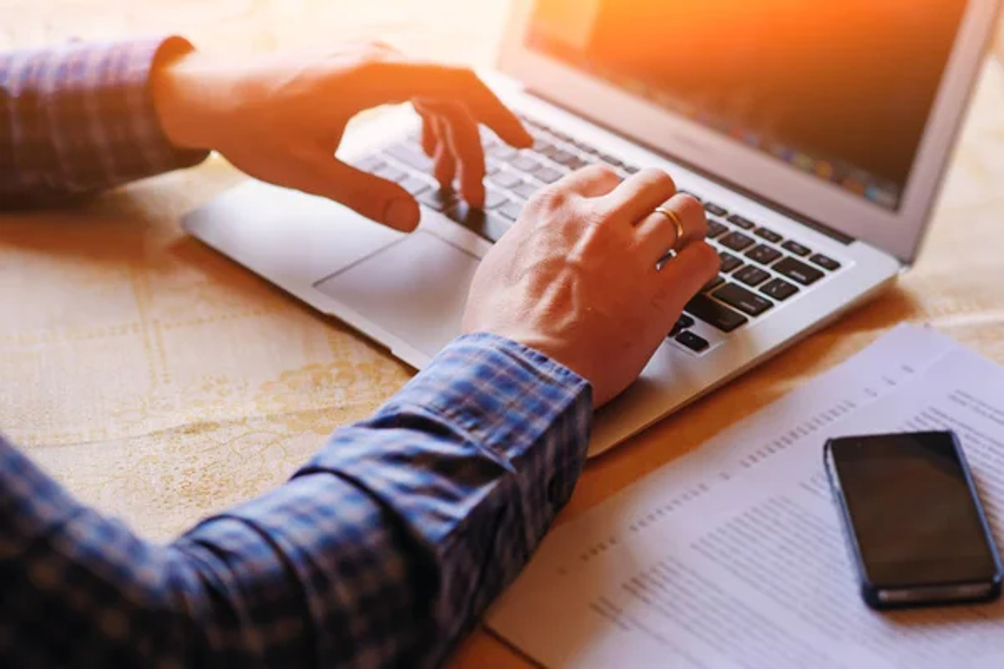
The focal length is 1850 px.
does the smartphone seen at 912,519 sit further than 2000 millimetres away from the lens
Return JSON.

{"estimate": false}

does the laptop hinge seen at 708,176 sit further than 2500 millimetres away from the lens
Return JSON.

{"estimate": false}

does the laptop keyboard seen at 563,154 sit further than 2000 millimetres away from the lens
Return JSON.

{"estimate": false}

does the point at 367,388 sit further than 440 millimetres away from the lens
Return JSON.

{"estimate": true}

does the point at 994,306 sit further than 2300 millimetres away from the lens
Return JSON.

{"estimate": false}

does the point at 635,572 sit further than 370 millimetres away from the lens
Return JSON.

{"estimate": true}

